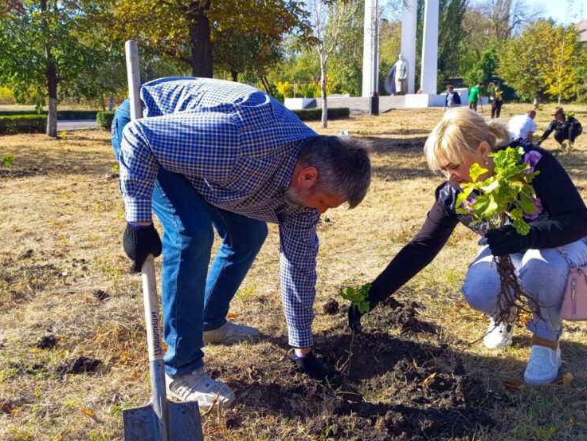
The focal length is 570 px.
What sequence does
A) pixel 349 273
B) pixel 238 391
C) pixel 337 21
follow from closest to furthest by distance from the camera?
1. pixel 238 391
2. pixel 349 273
3. pixel 337 21

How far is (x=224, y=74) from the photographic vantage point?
76.7 ft

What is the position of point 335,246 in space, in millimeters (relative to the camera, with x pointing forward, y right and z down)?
(5108, 379, 229)

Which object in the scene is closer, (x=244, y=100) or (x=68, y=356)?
(x=244, y=100)

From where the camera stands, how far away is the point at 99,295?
151 inches

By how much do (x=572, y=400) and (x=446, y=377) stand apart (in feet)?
1.88

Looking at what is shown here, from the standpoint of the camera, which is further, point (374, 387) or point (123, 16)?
point (123, 16)

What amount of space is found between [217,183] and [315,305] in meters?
1.54

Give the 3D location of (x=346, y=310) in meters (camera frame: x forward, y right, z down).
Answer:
(3.52, 0.33, 0.56)

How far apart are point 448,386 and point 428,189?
18.6ft

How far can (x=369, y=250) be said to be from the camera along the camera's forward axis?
4.96 meters

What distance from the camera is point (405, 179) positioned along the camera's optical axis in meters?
8.92

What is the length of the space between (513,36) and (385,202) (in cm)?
5671

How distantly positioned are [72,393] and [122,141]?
1.23 meters

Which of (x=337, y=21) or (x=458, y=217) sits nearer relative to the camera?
(x=458, y=217)

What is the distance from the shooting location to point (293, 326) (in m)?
2.61

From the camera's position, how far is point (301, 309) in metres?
2.57

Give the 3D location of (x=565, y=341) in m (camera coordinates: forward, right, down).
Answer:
(3.19, 1.53, 0.68)

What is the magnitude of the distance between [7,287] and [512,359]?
3.31 metres

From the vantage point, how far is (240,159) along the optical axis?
88.6 inches

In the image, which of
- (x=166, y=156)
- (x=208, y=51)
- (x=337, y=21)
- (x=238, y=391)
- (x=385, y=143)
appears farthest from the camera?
(x=337, y=21)

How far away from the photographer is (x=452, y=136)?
2472mm

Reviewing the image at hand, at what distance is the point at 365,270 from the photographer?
4.41 meters
